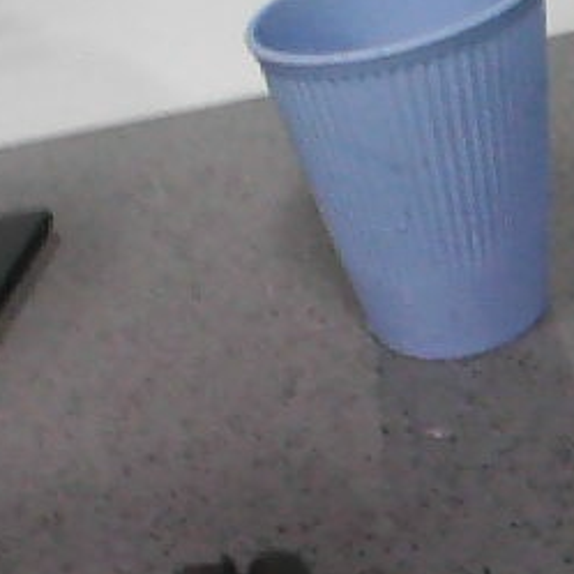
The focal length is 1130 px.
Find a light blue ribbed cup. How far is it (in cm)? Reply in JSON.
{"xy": [404, 61], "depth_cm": 27.2}
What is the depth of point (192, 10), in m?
0.548
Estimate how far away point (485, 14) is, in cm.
27.2
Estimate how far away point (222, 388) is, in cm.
36.4
